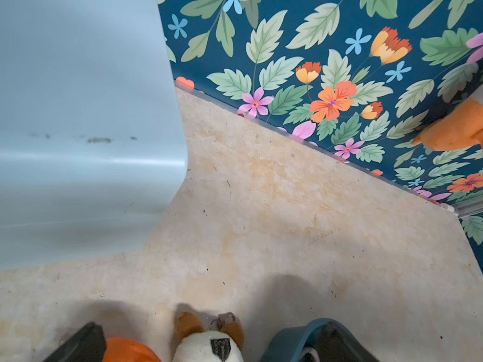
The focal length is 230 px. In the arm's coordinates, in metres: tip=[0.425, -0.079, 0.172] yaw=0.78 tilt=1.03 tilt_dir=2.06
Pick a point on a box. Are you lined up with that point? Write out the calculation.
Box: at (280, 359)
Going straight down, the gripper lands at: (146, 335)
Gap right in the image ~ 0.120 m
Gap up in the image ~ -0.019 m
Image right, in the arm's axes = (cos(yaw), sin(yaw)) = (cos(0.78), sin(0.78)) = (0.711, 0.703)
Image up, in the arm's axes = (-sin(yaw), cos(yaw)) = (-0.703, 0.711)
Move = gap right * image right + gap up * image up = 0.120 * (0.711, 0.703) + (-0.019) * (-0.703, 0.711) = (0.099, 0.071) m
New position = tip + move = (0.425, -0.079) + (0.099, 0.071) = (0.524, -0.008) m
Distance to move = sqrt(0.099**2 + 0.071**2) = 0.122 m
Lined up (within 0.02 m)? 0.122 >= 0.02, so no
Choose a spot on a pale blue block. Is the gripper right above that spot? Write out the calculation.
Pale blue block: at (23, 123)
Going straight down, the gripper lands at: (146, 335)
Gap right in the image ~ -0.084 m
Gap up in the image ~ 0.064 m
Image right, in the arm's axes = (cos(yaw), sin(yaw)) = (cos(0.78), sin(0.78)) = (0.711, 0.703)
Image up, in the arm's axes = (-sin(yaw), cos(yaw)) = (-0.703, 0.711)
Move = gap right * image right + gap up * image up = -0.084 * (0.711, 0.703) + 0.064 * (-0.703, 0.711) = (-0.105, -0.014) m
New position = tip + move = (0.425, -0.079) + (-0.105, -0.014) = (0.320, -0.093) m
Distance to move = sqrt((-0.105)**2 + (-0.014)**2) = 0.106 m
Lined up (within 0.02 m)? 0.106 >= 0.02, so no
